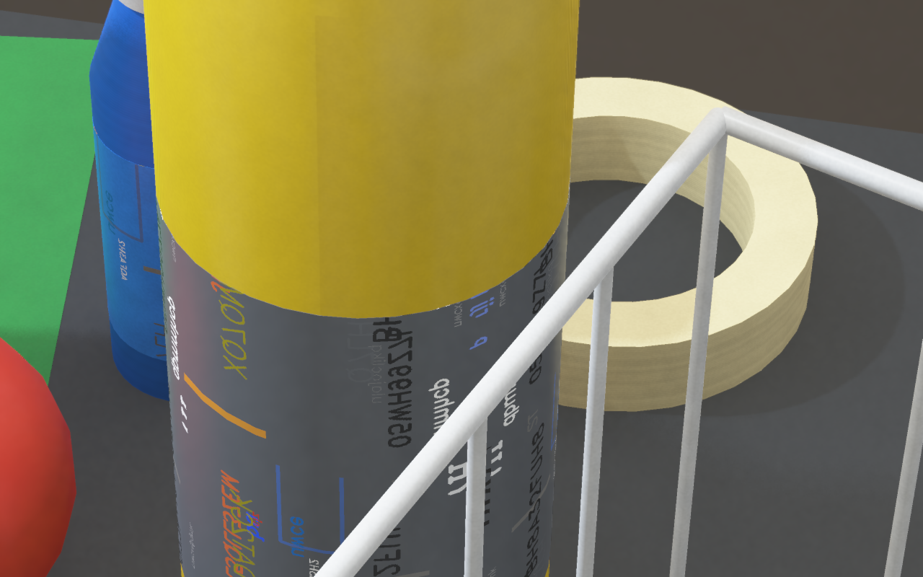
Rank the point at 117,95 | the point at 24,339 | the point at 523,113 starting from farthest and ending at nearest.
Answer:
the point at 24,339 > the point at 117,95 > the point at 523,113

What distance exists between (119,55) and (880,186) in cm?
23.6

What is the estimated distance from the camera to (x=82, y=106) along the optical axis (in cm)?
92.7

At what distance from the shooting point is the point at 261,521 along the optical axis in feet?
2.268

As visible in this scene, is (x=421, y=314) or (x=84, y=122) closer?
(x=421, y=314)

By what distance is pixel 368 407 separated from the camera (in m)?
0.659

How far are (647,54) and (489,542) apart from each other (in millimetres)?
1746

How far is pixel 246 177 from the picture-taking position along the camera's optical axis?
2.043 feet

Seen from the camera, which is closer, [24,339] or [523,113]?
[523,113]

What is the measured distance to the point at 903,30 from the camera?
2453mm

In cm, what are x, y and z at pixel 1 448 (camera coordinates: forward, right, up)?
(73.5, -10.7, -3.7)

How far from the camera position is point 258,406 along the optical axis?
2.186ft

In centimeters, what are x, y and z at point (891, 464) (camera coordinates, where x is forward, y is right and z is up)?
(82.8, 11.2, -4.6)

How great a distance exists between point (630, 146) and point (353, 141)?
11.71 inches

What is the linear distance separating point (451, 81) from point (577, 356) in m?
0.234

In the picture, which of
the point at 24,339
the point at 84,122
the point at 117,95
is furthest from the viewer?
the point at 84,122

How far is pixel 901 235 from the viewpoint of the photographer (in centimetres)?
89.2

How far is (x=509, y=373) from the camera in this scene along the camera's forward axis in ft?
1.854

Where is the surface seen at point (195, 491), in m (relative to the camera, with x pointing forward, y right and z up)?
(0.706, -0.059, -0.045)

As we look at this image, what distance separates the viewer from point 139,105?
2.536ft

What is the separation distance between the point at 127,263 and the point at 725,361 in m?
0.160

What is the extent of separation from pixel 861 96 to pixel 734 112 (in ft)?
5.899

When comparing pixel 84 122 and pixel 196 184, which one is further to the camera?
pixel 84 122
